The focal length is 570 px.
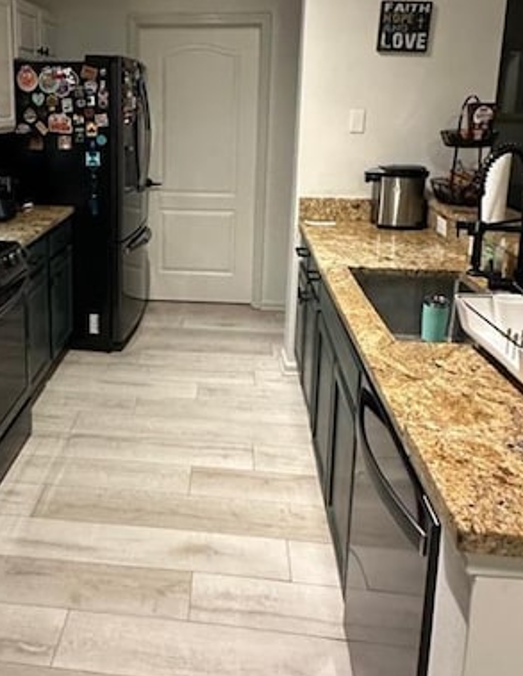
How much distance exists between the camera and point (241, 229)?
424cm

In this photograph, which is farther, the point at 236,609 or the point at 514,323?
the point at 236,609

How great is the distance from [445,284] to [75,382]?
6.48 feet

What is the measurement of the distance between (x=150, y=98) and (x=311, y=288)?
2056 mm

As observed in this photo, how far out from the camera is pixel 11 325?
2334 millimetres

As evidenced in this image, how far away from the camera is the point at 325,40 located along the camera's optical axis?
2.72 meters

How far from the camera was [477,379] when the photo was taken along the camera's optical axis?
139 centimetres

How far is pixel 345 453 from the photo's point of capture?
1.94m

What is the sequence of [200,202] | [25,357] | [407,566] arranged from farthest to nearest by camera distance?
[200,202] > [25,357] > [407,566]

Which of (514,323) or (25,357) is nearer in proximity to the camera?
(514,323)

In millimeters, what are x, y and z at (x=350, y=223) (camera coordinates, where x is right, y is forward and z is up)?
(444, 3025, 625)

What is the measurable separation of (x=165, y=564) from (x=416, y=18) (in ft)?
8.61

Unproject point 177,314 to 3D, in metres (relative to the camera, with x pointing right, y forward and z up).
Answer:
(-0.64, 4.21, 0.21)

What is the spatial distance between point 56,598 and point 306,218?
6.65 ft

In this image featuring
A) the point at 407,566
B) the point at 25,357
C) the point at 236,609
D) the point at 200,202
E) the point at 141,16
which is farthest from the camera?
the point at 200,202

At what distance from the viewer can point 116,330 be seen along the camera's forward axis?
11.4 ft

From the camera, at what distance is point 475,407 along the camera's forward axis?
1.27 meters

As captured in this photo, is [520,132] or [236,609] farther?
[520,132]

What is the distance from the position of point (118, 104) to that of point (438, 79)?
1.67 m

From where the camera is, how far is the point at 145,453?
105 inches

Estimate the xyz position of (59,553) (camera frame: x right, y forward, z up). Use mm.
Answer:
(-720, 2126, -711)

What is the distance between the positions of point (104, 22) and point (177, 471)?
2.96 meters

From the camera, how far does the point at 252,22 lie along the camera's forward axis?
3.57 m
